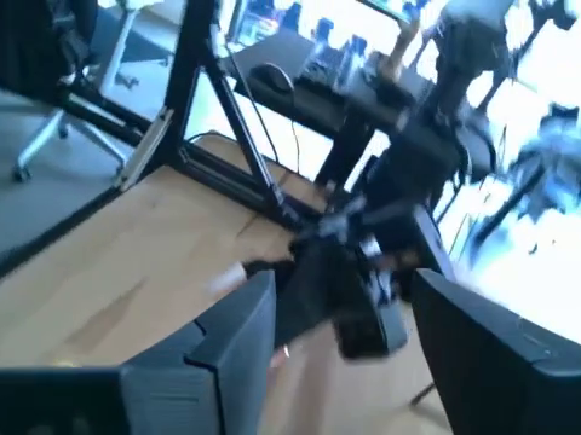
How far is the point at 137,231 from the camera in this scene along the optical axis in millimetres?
581

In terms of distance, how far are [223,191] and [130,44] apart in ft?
4.673

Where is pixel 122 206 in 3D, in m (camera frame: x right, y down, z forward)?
(-0.253, -0.017, 0.609)

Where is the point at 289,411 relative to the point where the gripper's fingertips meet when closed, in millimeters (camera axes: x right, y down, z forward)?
(-17, 211, 355)

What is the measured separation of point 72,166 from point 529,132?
2659 mm

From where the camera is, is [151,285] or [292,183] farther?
[292,183]

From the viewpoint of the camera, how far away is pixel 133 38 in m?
1.772

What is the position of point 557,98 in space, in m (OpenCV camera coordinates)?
(2.093, -0.935, 2.947)

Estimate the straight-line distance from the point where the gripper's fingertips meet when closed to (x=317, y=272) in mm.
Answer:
178

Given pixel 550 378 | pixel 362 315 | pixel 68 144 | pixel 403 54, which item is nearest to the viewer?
pixel 550 378

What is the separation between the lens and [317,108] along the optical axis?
3.309ft

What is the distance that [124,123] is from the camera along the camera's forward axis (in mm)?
739

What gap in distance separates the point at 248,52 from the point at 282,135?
0.287 m

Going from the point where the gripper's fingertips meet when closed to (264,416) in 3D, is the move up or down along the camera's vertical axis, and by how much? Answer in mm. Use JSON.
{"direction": "down", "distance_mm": 209}

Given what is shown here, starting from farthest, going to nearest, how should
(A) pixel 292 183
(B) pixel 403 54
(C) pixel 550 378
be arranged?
(B) pixel 403 54 > (A) pixel 292 183 > (C) pixel 550 378

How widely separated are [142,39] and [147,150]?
1388 mm

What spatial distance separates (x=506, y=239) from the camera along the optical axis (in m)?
2.771

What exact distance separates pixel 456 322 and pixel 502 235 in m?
3.131

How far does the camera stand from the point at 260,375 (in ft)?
0.288

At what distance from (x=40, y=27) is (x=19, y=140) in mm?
1380

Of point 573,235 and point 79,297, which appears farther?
point 573,235

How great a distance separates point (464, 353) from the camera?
76 millimetres

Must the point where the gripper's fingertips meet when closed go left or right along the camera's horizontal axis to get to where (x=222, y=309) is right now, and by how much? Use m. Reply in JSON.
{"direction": "left", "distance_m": 0.031}

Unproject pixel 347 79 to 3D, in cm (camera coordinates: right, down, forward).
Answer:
(17.1, -40.8, 115.1)

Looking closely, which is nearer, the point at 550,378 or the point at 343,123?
the point at 550,378

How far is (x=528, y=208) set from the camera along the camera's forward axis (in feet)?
9.506

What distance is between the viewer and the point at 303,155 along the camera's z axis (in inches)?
36.93
